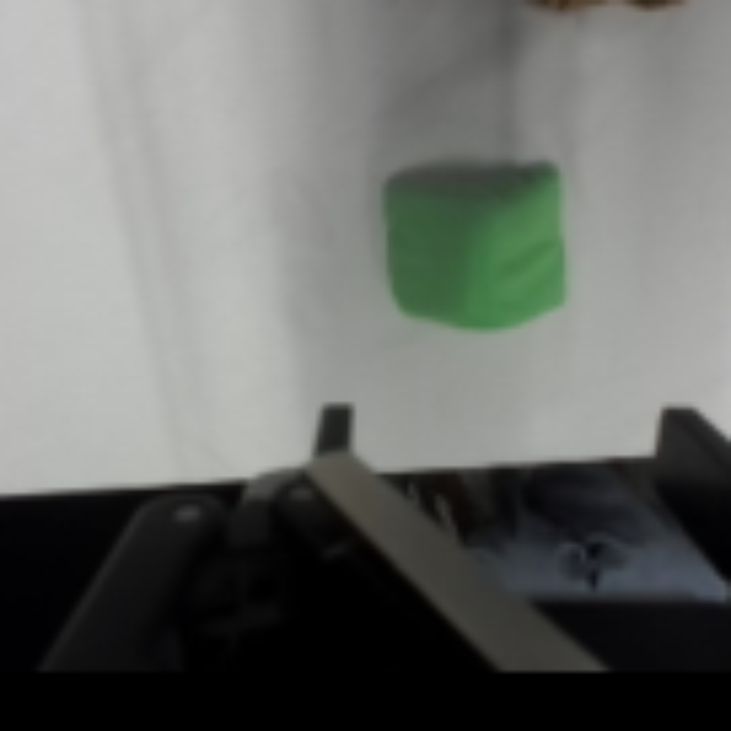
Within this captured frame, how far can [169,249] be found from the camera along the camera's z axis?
38.5 cm

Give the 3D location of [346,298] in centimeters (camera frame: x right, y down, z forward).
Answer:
(-1.1, -4.1, 39.5)

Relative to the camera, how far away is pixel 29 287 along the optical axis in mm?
395

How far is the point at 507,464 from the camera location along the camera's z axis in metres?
0.44

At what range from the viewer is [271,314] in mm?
400

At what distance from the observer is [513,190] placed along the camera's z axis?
34.1 centimetres

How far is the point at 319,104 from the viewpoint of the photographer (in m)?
0.35

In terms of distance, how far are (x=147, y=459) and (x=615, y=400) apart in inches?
12.30

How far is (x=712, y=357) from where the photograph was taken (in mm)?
407

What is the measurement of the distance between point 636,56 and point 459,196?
122 mm

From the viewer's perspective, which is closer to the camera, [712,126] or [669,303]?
[712,126]

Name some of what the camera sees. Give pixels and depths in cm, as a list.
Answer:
- green triangle (475, 244): 33.5 cm

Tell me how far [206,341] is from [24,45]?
0.612ft

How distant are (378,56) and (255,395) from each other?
8.52 inches

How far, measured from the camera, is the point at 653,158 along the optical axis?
359 millimetres

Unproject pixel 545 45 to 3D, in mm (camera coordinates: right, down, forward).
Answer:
(95, -170, 336)

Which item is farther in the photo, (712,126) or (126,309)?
(126,309)
